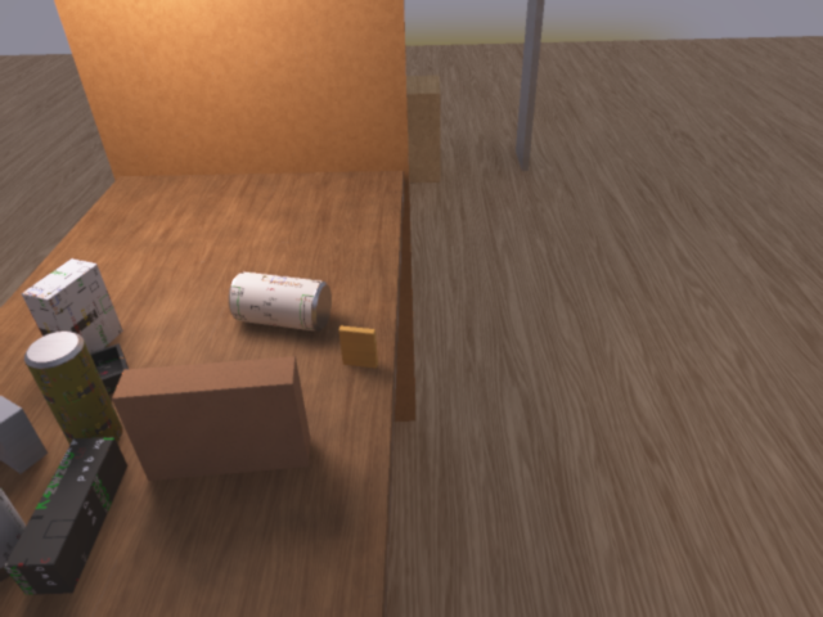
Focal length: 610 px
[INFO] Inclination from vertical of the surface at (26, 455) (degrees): 0°
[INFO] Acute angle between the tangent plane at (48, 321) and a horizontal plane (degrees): 90°
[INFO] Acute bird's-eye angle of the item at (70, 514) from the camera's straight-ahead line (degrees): 0°
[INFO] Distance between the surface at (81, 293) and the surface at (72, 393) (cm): 19.2 centimeters
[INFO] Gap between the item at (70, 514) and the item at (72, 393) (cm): 1.2 centimeters
